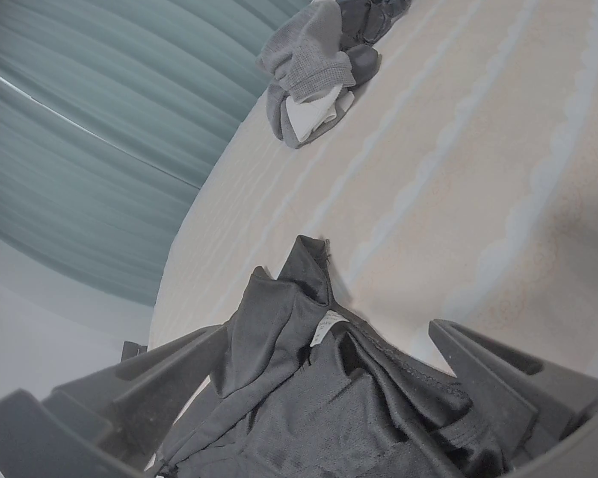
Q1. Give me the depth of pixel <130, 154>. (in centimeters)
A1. 128.0 cm

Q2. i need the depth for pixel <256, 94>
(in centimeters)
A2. 126.8 cm

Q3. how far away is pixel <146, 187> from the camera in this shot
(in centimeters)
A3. 146.4 cm

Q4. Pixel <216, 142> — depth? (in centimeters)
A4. 140.9 cm

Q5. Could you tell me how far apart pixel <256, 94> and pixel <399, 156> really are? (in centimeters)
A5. 145.5 cm

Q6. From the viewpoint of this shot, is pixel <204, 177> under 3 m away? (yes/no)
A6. yes

